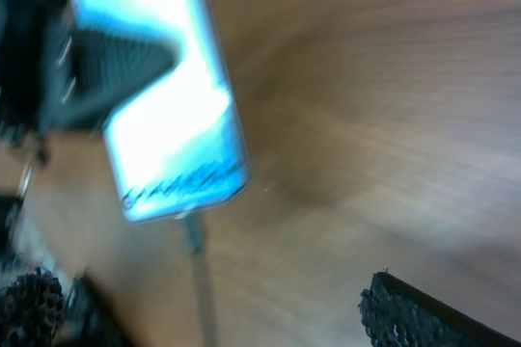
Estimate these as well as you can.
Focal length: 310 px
How much must you move, and which ways, to put your fingers on the phone at 173,134? Use a full sentence. The TCP reaches the phone at 173,134 after a tool-frame translation of 0.025 metres to the left, 0.019 metres up and 0.090 metres forward.
